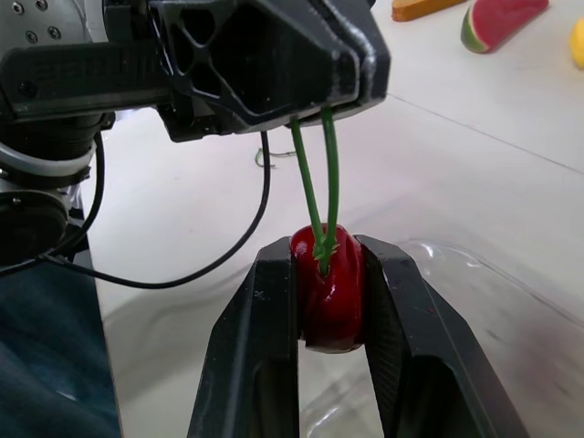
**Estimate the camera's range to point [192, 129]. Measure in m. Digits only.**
0.121

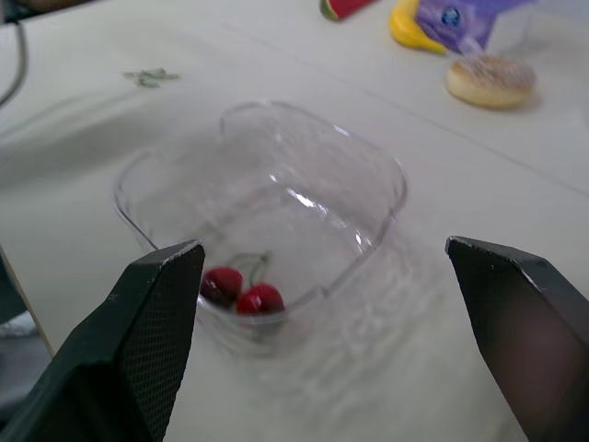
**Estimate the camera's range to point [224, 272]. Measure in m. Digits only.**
0.229

